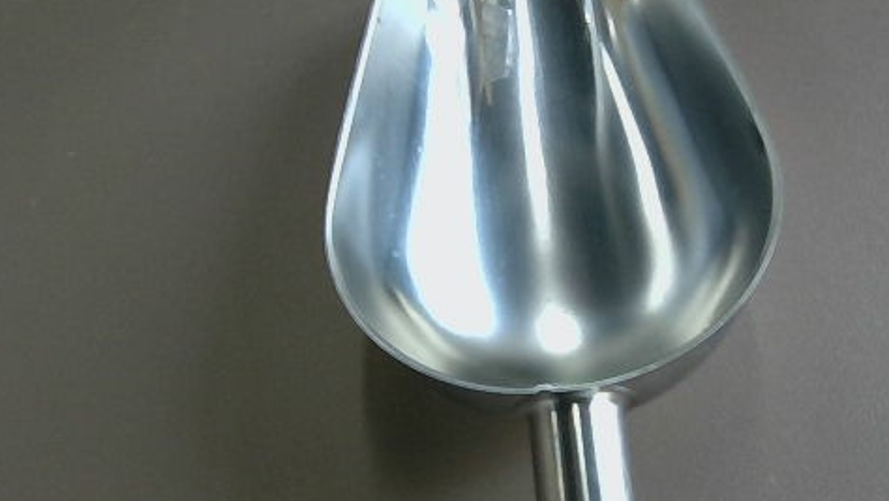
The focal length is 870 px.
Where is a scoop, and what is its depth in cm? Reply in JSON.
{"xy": [550, 222], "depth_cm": 20.4}
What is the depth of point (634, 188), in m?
0.204
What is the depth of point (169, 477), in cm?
21.4
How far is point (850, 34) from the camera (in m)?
0.231
